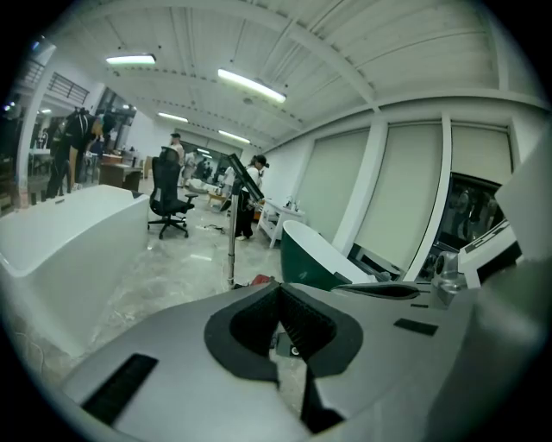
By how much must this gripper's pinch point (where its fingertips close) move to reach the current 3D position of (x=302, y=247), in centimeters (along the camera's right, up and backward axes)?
(24.1, -24.1, -119.6)

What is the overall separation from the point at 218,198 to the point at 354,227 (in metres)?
3.26

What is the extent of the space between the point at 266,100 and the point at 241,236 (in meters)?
3.01

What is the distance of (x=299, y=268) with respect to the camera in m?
1.32

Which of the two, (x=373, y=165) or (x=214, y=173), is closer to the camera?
(x=373, y=165)

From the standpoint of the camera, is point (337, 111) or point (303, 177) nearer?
point (337, 111)

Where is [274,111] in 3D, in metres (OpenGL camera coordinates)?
(-0.076, 2.493, -2.543)

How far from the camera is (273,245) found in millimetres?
2541

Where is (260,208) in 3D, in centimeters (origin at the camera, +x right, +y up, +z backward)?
(-45.5, 27.3, -344.9)

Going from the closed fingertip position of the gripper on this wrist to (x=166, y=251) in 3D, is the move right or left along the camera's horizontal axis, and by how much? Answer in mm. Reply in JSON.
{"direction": "left", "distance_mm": 1304}

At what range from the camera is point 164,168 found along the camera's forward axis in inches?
47.29

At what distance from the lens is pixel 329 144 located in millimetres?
2520

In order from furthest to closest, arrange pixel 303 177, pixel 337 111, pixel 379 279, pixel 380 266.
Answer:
pixel 303 177 > pixel 337 111 > pixel 380 266 > pixel 379 279

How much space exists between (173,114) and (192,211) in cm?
384.0

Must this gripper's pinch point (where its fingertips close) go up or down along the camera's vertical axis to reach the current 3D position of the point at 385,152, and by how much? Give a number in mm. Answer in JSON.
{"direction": "up", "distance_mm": 1003}

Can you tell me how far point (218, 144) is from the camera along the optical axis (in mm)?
4527

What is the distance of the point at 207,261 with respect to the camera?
1.40 metres

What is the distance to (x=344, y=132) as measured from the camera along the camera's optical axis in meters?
2.17

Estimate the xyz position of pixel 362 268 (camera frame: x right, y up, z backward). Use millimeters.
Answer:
(1231, -732, -1636)

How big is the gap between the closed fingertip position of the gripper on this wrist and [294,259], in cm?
133.9

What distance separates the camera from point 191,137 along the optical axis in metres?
4.18

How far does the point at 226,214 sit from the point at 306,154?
260.4cm

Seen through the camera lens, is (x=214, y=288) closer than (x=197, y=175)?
Yes

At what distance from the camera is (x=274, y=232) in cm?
238.5

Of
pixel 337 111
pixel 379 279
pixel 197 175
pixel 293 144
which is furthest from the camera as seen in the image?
pixel 197 175

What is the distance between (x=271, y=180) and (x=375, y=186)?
339.7cm

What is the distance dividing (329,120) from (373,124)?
0.98 metres
